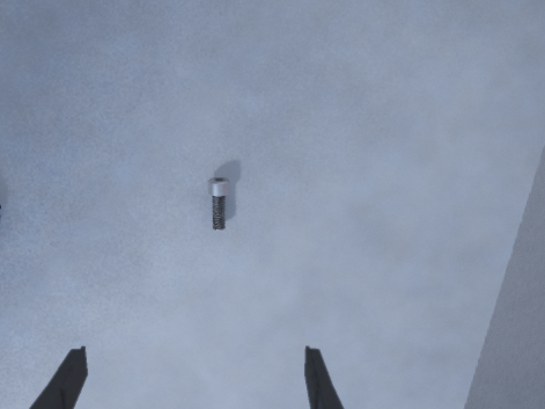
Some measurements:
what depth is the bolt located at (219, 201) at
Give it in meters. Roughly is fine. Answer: 0.33
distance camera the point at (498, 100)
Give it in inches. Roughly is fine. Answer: 13
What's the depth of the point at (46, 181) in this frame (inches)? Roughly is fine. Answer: 13
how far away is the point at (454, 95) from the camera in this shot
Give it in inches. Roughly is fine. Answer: 13
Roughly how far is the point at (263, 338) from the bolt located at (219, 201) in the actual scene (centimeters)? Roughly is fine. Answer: 10
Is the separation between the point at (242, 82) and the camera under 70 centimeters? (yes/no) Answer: Yes.
